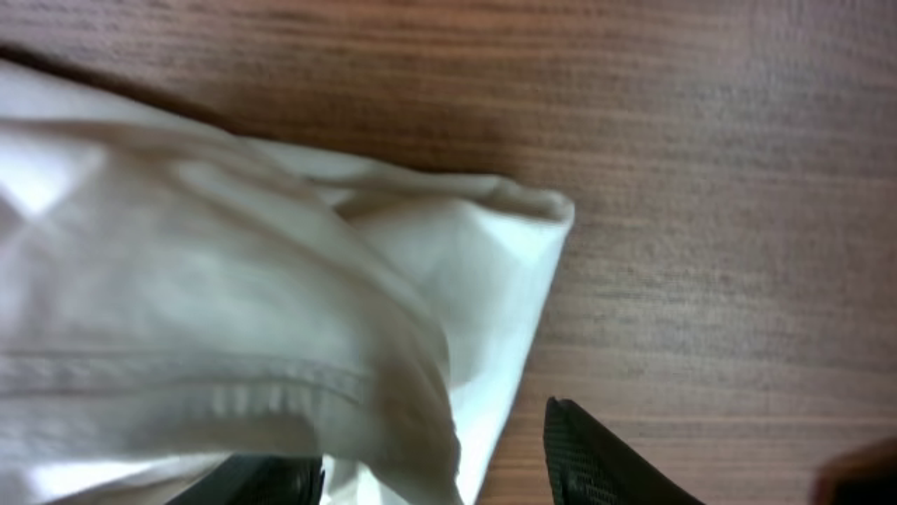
Still short of the cloth @ (272, 296) after the jaws advance 15 millimetres straight ahead? Yes or no?
Yes.
Need the vertical delta between the gripper's pointing axis and the cloth @ (272, 296) in tool coordinates. Answer in a sentence.
That's 13 millimetres up, gripper frame.
Is the cloth @ (272, 296) located on the left relative to the gripper in this image? Yes or no?
Yes.
